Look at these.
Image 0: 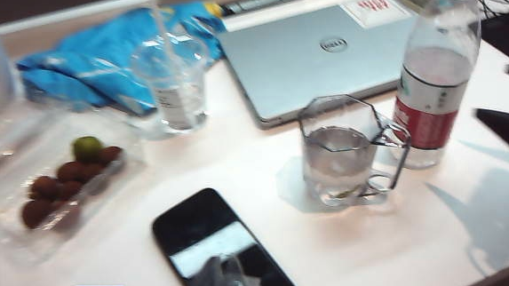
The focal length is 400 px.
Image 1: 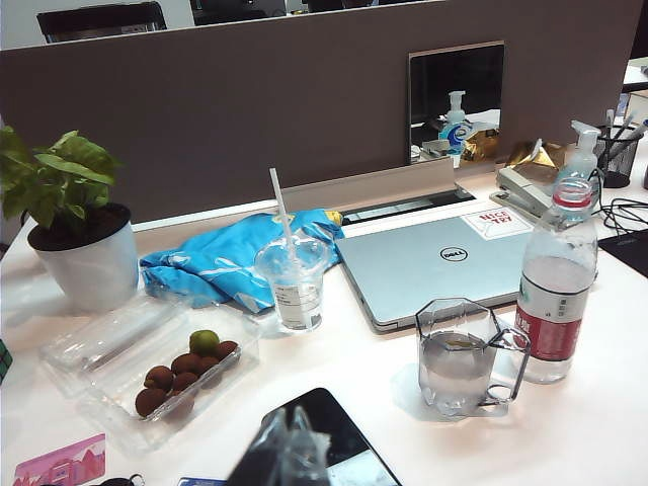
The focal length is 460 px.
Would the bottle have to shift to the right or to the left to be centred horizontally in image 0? left
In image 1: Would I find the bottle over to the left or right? right
